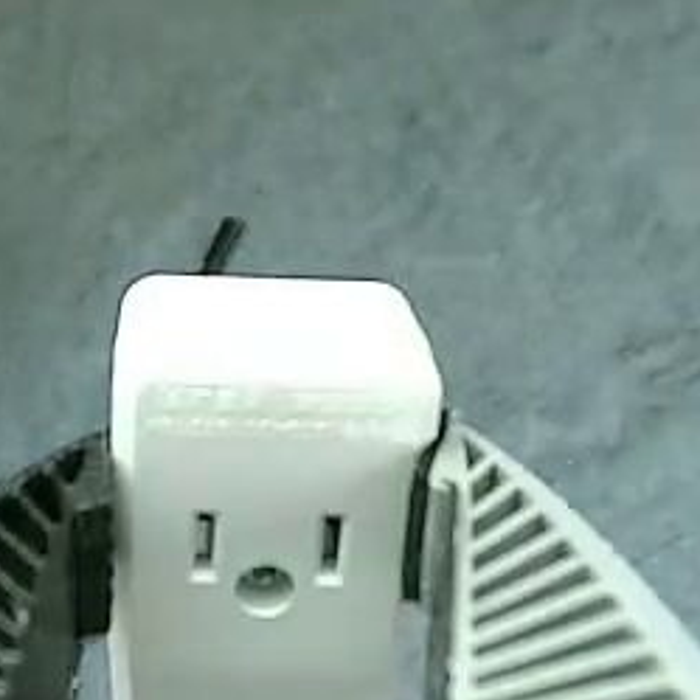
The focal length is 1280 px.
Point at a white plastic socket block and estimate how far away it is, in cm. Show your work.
Location: (254, 535)
Opposite edges: (120, 538), (404, 549)
Span in pixels = √((404 - 120)² + (549 - 538)²) = 284 px
Real span ≈ 2.8 cm
Depth = focal length · real span / span in pixels = 1280 · 2.8 / 284 = 12.6 cm
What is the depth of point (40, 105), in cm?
34.5
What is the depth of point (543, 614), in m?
0.10
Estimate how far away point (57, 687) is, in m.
0.11
